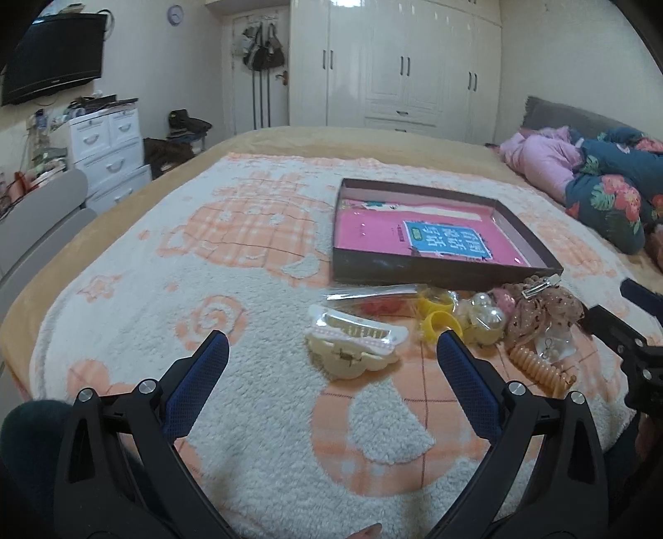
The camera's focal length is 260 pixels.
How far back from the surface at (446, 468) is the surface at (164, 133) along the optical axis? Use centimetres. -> Roughly 160.1 centimetres farther from the camera.
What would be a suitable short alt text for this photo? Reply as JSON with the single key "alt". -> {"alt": "Two robot grippers over a bed with a shallow box and hair accessories on a patterned blanket"}
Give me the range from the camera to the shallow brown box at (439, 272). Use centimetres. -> Roughly 24.2 centimetres from the viewpoint.
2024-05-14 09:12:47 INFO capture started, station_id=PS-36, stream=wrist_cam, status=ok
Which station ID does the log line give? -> PS-36
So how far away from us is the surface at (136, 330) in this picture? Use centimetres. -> Around 18.2 centimetres.
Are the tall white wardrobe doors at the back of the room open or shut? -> Shut
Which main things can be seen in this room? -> There is a bed with a patterned blanket, a shallow box, hair accessories, rumpled clothes or bedding, a white wardrobe, a chest of drawers, a wall-mounted TV and two black grippers.
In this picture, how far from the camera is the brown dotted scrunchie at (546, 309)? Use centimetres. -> 16.6 centimetres, roughly.
